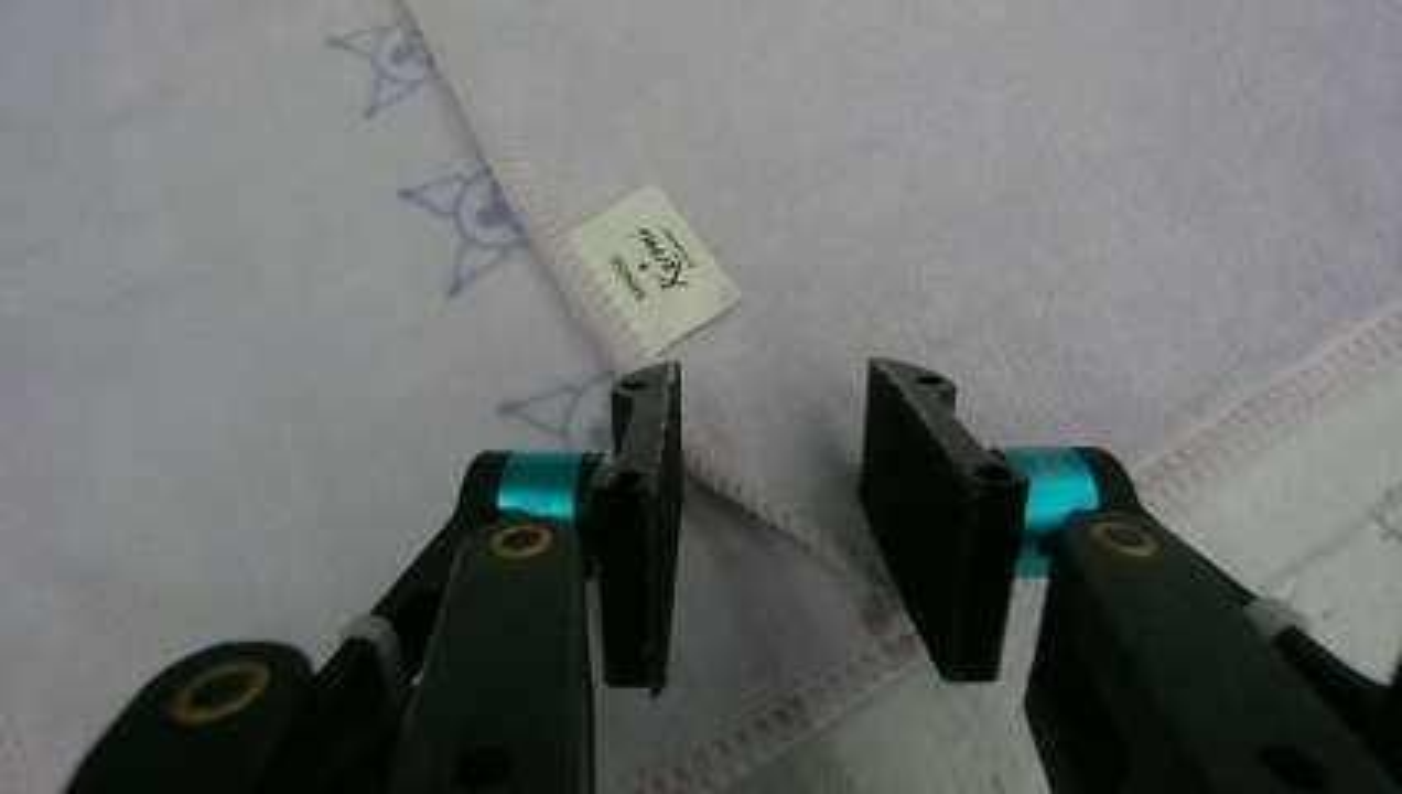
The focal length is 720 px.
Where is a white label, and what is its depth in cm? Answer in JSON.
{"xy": [639, 246], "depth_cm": 16.7}
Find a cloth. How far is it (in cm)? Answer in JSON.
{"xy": [1059, 203], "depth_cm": 16.1}
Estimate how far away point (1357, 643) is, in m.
0.121
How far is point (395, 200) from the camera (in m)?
0.182
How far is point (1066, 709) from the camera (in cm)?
6.8
